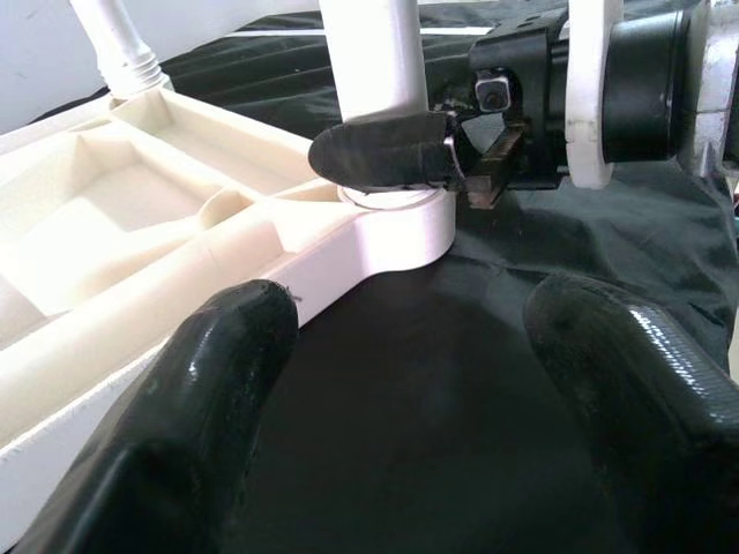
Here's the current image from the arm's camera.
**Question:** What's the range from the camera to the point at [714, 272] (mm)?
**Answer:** 197 mm or so.

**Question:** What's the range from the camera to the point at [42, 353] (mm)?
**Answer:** 163 mm or so.

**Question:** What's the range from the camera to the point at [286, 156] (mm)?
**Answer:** 269 mm or so.

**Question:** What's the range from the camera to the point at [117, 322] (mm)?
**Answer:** 174 mm or so.

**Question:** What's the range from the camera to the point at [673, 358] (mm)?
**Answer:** 63 mm or so.

